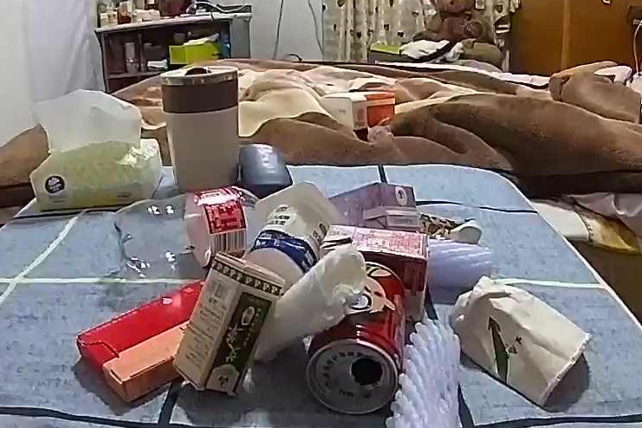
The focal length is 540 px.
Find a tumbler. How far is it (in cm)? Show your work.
Position in the image: (202, 127)
Opposite edges: (166, 132), (238, 126)
Size in pixels = sqrt((238 - 166)^2 + (132 - 126)^2) = 72 px
Actual size ≈ 7.7 cm
Distance = focal length * actual size / size in pixels = 540 * 7.7 / 72 = 57.8 cm
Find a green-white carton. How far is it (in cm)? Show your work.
Position in the image: (228, 331)
Opposite edges: (197, 388), (253, 263)
Size in pixels = sqrt((253 - 197)^2 + (388 - 263)^2) = 137 px
Actual size ≈ 7.2 cm
Distance = focal length * actual size / size in pixels = 540 * 7.2 / 137 = 28.4 cm
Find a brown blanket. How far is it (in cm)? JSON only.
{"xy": [544, 136], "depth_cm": 78.7}
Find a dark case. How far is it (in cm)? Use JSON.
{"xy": [264, 168], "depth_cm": 57.1}
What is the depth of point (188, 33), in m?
2.451
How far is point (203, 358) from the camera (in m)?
0.277
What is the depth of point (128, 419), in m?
0.275
